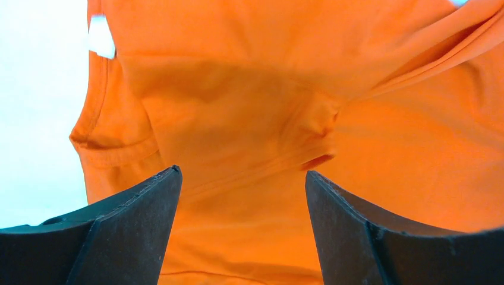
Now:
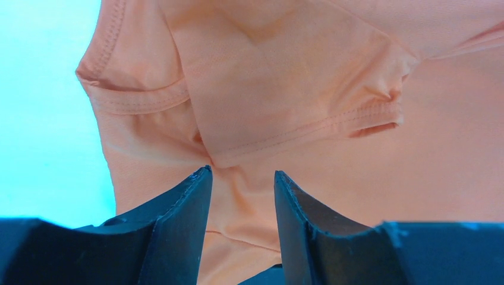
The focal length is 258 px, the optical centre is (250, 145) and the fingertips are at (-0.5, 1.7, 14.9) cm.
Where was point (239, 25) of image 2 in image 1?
[191, 90]
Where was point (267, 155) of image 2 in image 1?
[229, 190]
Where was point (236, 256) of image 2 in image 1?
out of view
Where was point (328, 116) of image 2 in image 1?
[278, 154]
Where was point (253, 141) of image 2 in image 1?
[215, 179]
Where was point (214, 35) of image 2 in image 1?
[173, 99]
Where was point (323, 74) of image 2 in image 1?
[265, 121]
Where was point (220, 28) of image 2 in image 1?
[177, 94]
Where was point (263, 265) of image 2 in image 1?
out of view
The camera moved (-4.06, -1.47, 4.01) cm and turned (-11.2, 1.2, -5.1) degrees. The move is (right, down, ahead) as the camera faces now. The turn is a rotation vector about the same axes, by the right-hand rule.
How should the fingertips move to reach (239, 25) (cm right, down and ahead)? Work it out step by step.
In image 1: (191, 90)
Lens distortion: small
Without the rotation = (191, 90) rotated by (11.2, -1.2, 5.1) degrees = (189, 28)
Parallax in x = 189 − 239 = -50 px
Pixels from centre = 189 − 250 = -61 px
Depth = (focal length × move right − pixels from centre × move ahead) / parallax = (258 × (-4.06) − (-61) × 4.01) / (-50) = (-1047.48 − (-244.61)) / (-50) = -802.87 / (-50) = 16.1 cm
Right of the camera = (x − centre x) × depth / focal length = (239 − 250) × 16.1 / 258 = -0.7 cm
Down from the camera = (y − centre y) × depth / focal length = (25 − 145) × 16.1 / 258 = -7.5 cm
From the fingertips = (right, down, depth) − fingertips = (-0.7, -7.5, 16.1) − (-0.5, 1.7, 14.9) = (-0.2, -9.2, 1.2) cm
Would closing now pinch that exact spot? no
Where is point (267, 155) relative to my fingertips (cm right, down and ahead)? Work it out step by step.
In image 1: (229, 190)
Lens distortion: small
Without the rotation = (229, 190) rotated by (11.2, -1.2, 5.1) degrees = (222, 137)
Parallax in x = 222 − 267 = -45 px
Pixels from centre = 222 − 250 = -28 px
Depth = (focal length × move right − pixels from centre × move ahead) / parallax = (258 × (-4.06) − (-28) × 4.01) / (-45) = (-1047.48 − (-112.28)) / (-45) = -935.2 / (-45) = 20.8 cm
Right of the camera = (x − centre x) × depth / focal length = (267 − 250) × 20.8 / 258 = 1.4 cm
Down from the camera = (y − centre y) × depth / focal length = (155 − 145) × 20.8 / 258 = 0.8 cm
From the fingertips = (right, down, depth) − fingertips = (1.4, 0.8, 20.8) − (-0.5, 1.7, 14.9) = (1.9, -0.9, 5.9) cm
Would closing now pinch that exact spot? no
